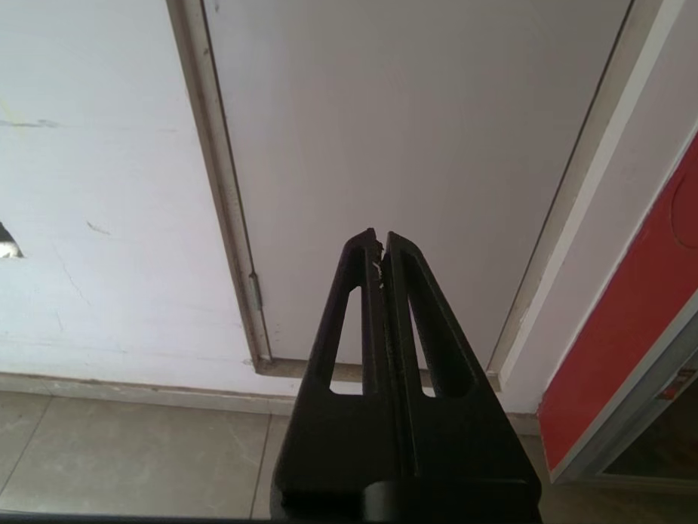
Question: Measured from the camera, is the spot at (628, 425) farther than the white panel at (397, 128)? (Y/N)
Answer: Y

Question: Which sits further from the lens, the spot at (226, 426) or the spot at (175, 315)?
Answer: the spot at (226, 426)

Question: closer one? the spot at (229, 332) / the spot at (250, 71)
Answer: the spot at (250, 71)

